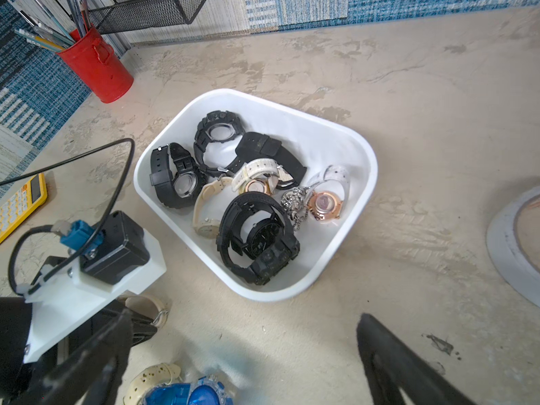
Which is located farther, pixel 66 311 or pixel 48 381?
pixel 66 311

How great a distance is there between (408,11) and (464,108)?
22.3 cm

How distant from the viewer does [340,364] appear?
0.195 metres

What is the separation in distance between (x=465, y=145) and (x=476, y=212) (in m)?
0.072

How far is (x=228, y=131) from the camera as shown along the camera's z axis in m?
0.318

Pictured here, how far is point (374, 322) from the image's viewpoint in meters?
0.092

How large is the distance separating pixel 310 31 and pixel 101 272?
1.556 ft

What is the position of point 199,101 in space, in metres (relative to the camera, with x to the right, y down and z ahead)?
(-0.097, -0.128, 0.303)

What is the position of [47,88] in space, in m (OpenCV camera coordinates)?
(-0.573, -0.273, 0.523)

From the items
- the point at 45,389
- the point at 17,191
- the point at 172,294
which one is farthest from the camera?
the point at 17,191

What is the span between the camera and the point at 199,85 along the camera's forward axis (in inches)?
17.15

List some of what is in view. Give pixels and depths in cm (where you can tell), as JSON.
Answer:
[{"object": "white storage box", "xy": [311, 132], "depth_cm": 24.6}, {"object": "tape roll", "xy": [530, 245]}]

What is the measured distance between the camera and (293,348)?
0.207m

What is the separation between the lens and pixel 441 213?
0.233m

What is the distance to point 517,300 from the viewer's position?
0.194m

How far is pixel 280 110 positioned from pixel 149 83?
405 millimetres

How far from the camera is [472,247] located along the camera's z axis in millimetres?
215

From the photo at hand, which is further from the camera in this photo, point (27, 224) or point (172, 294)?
point (27, 224)
